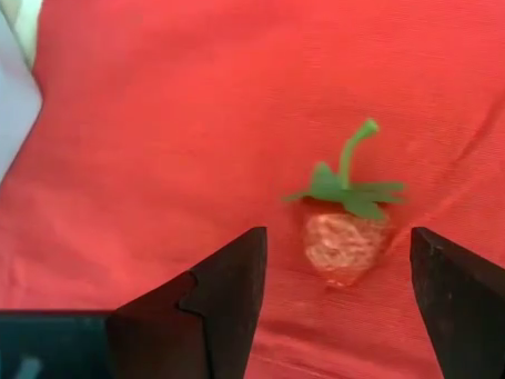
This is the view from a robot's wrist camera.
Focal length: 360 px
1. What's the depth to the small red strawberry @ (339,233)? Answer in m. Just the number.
0.118
